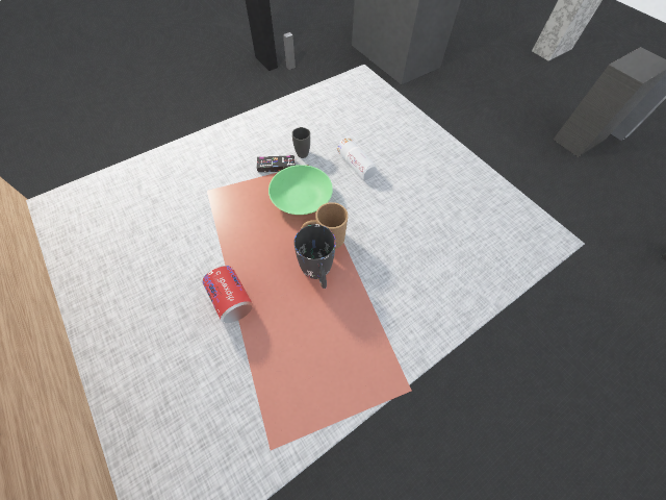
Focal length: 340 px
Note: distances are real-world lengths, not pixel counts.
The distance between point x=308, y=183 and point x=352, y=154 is 15.0 centimetres.
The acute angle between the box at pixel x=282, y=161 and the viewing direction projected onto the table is 83°.
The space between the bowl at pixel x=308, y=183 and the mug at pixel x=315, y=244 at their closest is 8.8 centimetres.
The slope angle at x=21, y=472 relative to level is 90°.
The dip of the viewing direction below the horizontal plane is 60°.
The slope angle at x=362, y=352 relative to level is 0°.
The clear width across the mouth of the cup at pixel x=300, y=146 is 4.8 centimetres.
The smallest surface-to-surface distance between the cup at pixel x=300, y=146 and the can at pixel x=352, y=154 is 7.9 centimetres.
